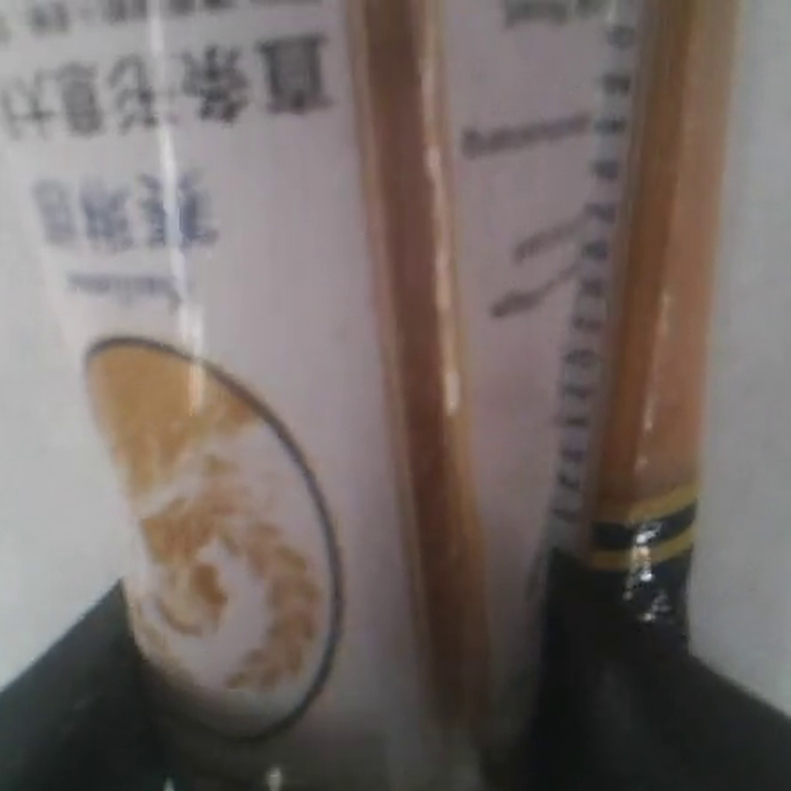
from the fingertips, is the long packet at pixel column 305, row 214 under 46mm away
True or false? False.
